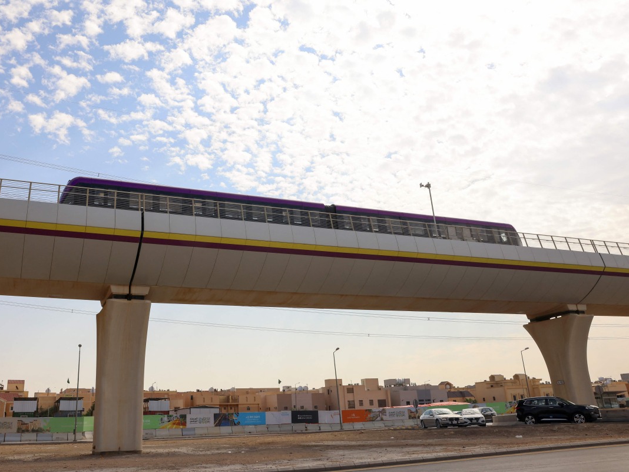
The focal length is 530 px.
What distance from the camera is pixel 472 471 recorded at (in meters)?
11.9

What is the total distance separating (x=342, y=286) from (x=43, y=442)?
28791mm

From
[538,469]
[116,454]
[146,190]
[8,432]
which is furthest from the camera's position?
[8,432]

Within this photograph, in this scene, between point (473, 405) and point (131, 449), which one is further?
point (473, 405)

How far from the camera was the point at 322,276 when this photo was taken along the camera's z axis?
26.8 m

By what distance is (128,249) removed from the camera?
73.3 feet

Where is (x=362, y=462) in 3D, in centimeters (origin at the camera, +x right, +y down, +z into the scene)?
(131, 620, 1453)

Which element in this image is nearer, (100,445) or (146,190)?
(100,445)

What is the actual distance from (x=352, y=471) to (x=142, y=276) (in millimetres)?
13961

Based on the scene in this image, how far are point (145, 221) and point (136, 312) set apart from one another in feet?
14.0

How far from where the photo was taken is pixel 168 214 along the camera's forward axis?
2316cm

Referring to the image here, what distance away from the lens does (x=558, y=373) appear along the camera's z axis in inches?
1433

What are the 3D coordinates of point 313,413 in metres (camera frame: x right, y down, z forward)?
(-0.16, 18.48, 55.07)

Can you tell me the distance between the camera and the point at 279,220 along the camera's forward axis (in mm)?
30052

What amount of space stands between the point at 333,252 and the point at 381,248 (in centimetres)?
273

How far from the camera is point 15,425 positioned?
152 ft

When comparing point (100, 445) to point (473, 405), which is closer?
point (100, 445)

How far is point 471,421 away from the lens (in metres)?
31.3

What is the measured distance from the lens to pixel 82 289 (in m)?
24.0

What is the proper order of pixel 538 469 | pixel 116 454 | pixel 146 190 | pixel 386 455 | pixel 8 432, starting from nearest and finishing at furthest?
pixel 538 469
pixel 386 455
pixel 116 454
pixel 146 190
pixel 8 432

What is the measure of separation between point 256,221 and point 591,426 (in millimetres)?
18738

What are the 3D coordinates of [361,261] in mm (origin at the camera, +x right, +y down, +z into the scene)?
(2364, 1285, 26913)

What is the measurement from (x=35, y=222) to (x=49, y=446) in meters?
16.8
